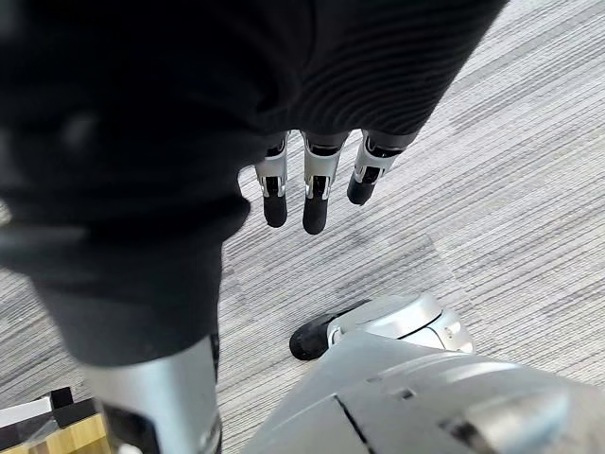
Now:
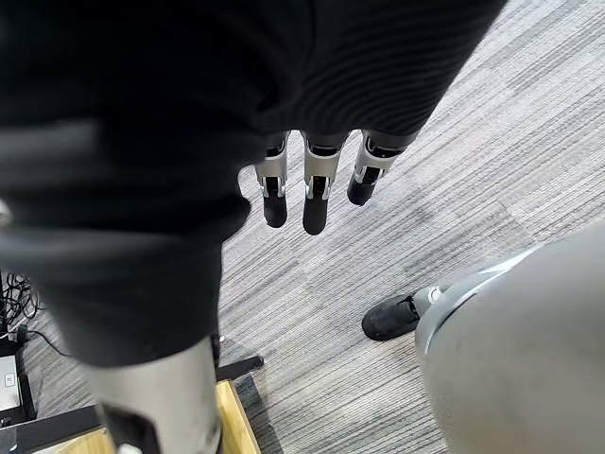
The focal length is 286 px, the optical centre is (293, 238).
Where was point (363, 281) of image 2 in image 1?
[296, 298]
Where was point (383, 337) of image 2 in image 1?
[308, 356]
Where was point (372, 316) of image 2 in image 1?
[299, 335]
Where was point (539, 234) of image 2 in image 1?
[457, 270]
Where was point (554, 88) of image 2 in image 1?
[491, 133]
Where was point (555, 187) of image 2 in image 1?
[477, 228]
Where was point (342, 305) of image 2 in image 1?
[273, 321]
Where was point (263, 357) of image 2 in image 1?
hidden
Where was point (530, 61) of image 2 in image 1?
[474, 102]
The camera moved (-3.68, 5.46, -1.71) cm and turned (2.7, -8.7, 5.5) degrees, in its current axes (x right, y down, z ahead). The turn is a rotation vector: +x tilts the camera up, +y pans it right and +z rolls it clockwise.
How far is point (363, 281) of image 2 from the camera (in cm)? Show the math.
In image 1: (296, 298)
Lens distortion: small
Without the rotation = (296, 298) rotated by (-2.7, 8.7, -5.5) degrees = (347, 311)
Parallax in y = 311 − 281 = 30 px
Pixels from centre = 311 − 238 = 73 px
Depth = (focal length × move down − pixels from centre × move ahead) ÷ parallax = (286 × 5.46 − 73 × (-1.71)) ÷ 30 = (1561.56 − (-124.83)) ÷ 30 = 1686.39 ÷ 30 = 56.2 cm
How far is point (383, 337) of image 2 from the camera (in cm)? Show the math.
In image 1: (308, 356)
Lens distortion: small
Without the rotation = (308, 356) rotated by (-2.7, 8.7, -5.5) degrees = (366, 371)
Parallax in y = 371 − 337 = 34 px
Pixels from centre = 371 − 238 = 133 px
Depth = (focal length × move down − pixels from centre × move ahead) ÷ parallax = (286 × 5.46 − 133 × (-1.71)) ÷ 34 = (1561.56 − (-227.43)) ÷ 34 = 1788.99 ÷ 34 = 52.6 cm
